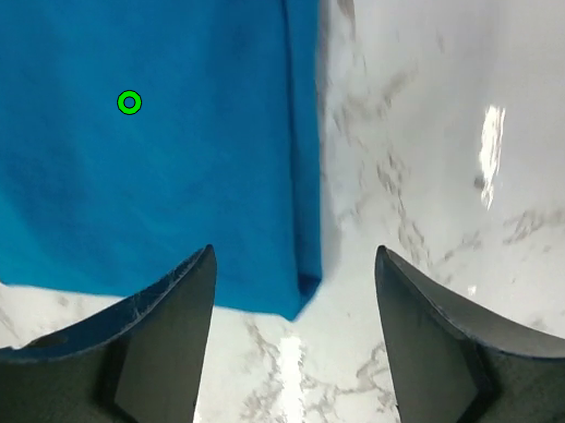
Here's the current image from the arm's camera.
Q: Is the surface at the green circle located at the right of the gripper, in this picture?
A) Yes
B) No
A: B
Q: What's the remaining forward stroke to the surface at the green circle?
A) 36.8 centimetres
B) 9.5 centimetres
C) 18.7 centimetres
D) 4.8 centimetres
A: B
